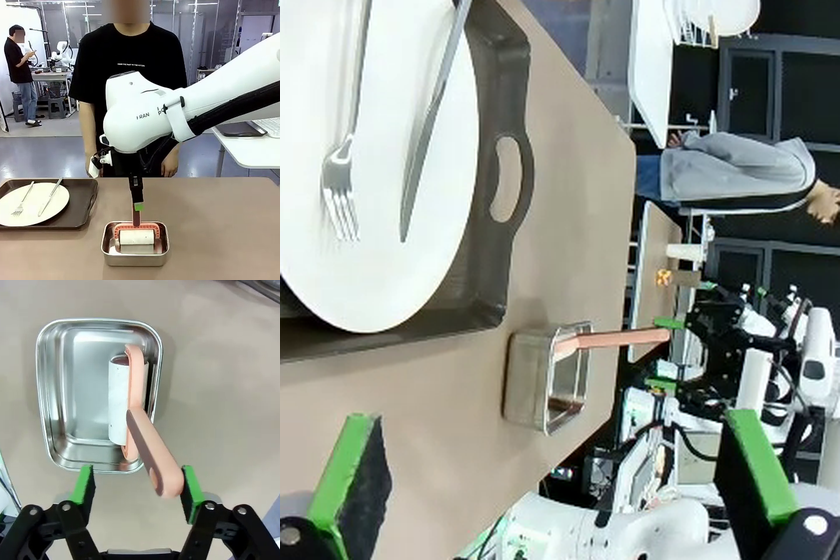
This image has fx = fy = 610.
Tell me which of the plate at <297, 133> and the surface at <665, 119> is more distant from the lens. The surface at <665, 119>.
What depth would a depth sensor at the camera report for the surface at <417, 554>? 50.9 centimeters.
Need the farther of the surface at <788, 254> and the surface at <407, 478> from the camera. The surface at <788, 254>.
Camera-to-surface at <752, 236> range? 429.8 centimeters.
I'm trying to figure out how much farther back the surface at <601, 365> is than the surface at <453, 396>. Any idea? 58.1 centimeters.
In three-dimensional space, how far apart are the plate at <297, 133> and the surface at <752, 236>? 429.4 centimeters.
